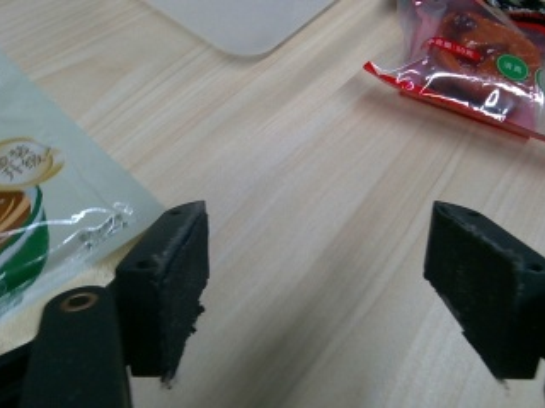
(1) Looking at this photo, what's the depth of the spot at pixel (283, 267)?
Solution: ~14.6 centimeters
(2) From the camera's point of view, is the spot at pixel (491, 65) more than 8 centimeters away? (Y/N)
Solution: Y
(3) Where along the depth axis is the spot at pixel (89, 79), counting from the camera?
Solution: ~18.4 centimeters
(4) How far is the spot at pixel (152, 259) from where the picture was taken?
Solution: ~7.2 centimeters
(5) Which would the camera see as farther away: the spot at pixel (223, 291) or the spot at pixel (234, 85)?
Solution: the spot at pixel (234, 85)
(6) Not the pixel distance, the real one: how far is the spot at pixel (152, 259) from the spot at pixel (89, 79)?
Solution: ~14.9 centimeters
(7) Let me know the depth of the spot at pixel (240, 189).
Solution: ~16.1 centimeters
